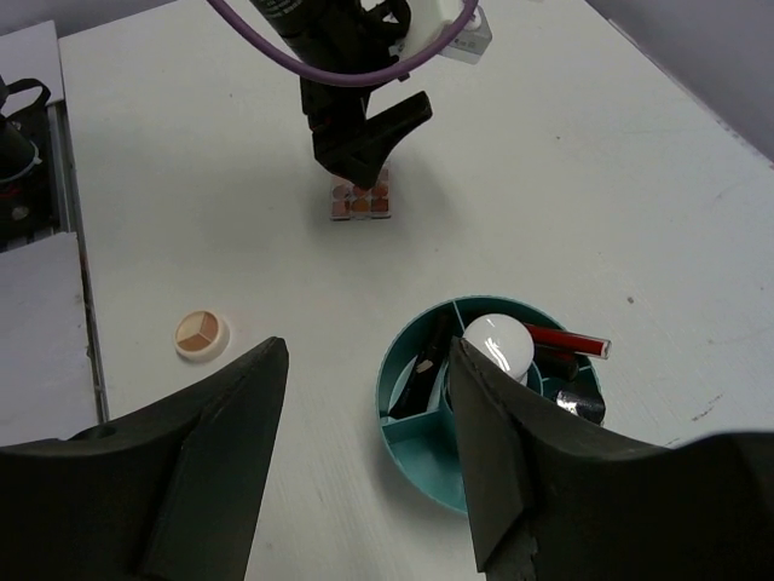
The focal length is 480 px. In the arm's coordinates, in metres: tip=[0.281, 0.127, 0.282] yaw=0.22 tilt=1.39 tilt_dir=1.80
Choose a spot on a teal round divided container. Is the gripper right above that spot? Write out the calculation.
Teal round divided container: pixel (420, 442)
Where the gripper would land: (394, 463)
Gap right in the picture: about 0.018 m
Gap up in the picture: about 0.022 m
Picture right, in the arm's axes = (cos(yaw), sin(yaw)) = (cos(0.22), sin(0.22)) = (0.976, 0.218)
Picture up, in the arm's axes = (-sin(yaw), cos(yaw)) = (-0.218, 0.976)
Move = gap right * picture right + gap up * picture up = 0.018 * (0.976, 0.218) + 0.022 * (-0.218, 0.976) = (0.013, 0.025) m
New position = tip + move = (0.281, 0.127) + (0.013, 0.025) = (0.294, 0.152) m
Distance to move = sqrt(0.013^2 + 0.025^2) = 0.028 m
Lined up (within 0.02 m)? 0.028 >= 0.02, so no
